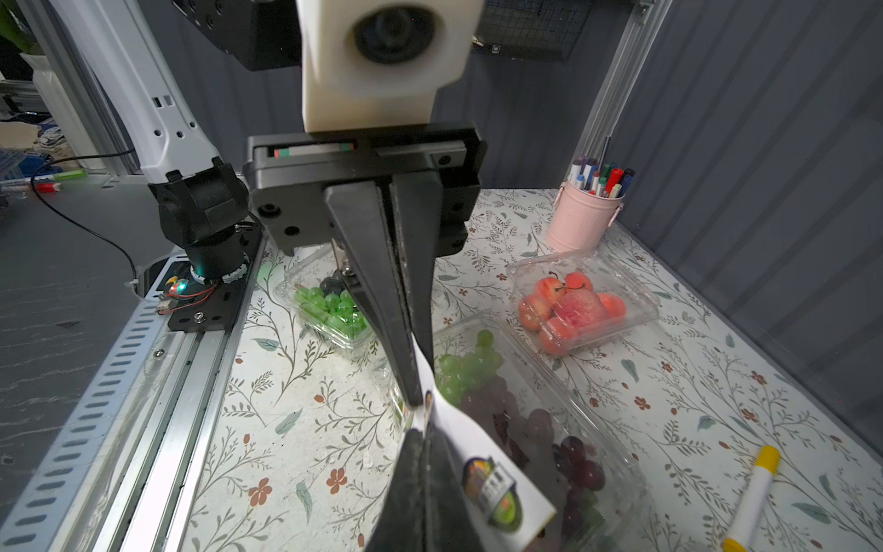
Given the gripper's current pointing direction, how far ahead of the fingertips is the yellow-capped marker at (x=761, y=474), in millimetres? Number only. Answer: 133
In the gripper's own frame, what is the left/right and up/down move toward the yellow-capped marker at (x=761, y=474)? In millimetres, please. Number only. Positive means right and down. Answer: 334, 222
